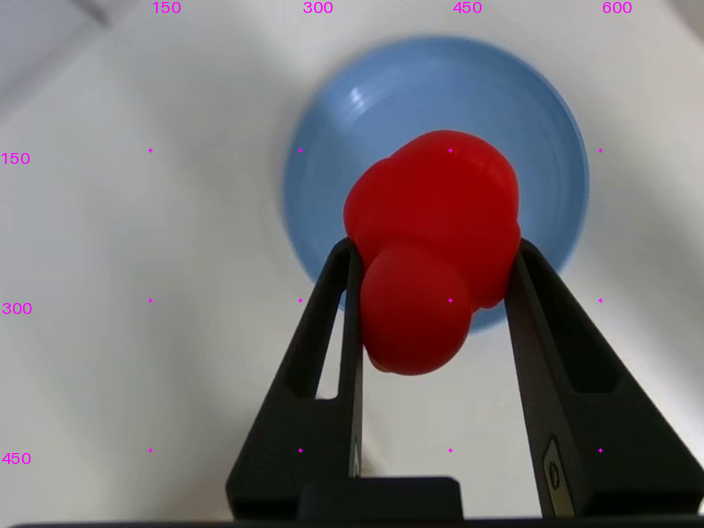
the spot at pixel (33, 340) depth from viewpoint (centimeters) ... 40.0
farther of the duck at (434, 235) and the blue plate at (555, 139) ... blue plate
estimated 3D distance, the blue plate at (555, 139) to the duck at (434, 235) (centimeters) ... 24.4
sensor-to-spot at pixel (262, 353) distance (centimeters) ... 35.3
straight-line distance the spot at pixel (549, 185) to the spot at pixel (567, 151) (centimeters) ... 2.4
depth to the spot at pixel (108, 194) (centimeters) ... 39.3
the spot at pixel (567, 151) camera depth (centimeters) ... 29.5
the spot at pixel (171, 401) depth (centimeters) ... 36.8
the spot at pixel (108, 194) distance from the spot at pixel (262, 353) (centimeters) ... 17.9
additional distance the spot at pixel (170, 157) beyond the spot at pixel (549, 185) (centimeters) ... 7.7
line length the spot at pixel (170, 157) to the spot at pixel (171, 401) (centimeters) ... 18.6
